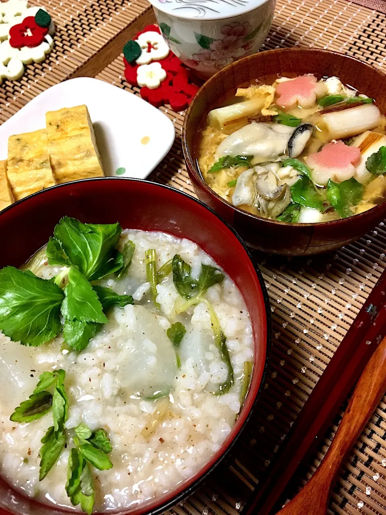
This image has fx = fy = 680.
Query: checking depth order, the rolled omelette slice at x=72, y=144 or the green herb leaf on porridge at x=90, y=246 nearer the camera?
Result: green herb leaf on porridge
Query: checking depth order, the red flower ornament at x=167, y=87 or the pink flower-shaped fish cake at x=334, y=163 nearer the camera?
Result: pink flower-shaped fish cake
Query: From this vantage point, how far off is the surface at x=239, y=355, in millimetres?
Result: 325
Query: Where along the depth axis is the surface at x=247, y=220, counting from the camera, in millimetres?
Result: 341
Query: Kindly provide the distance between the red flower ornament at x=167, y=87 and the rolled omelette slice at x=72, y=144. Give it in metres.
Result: 0.084
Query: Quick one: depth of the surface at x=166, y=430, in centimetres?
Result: 31.2
